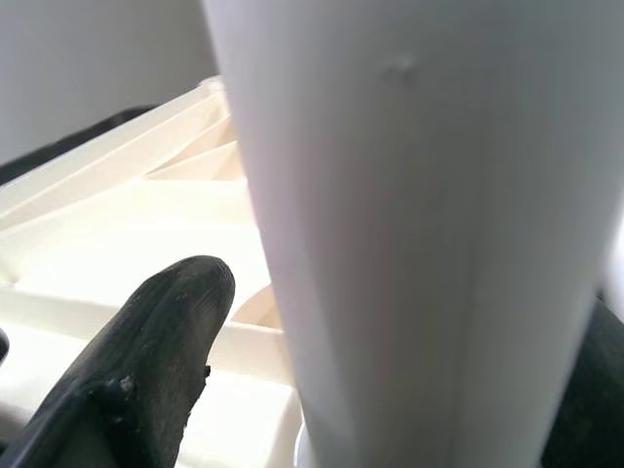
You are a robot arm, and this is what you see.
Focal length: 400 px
### If I'm looking through this camera, how far away is the surface at (x=414, y=140)? No need to be exact. Don't use digits.
Five centimetres

### Find the distance between the surface at (x=135, y=299) and the camera. No need to be exact. Don't use digits.
Seven centimetres

### Depth of the surface at (x=392, y=187) from the viewer? No need to be exact. Don't use digits.
Five centimetres

### What's the length of the vector from the surface at (x=577, y=83) to the surface at (x=284, y=62)? No need to be exact. Don't use digits.
Four centimetres

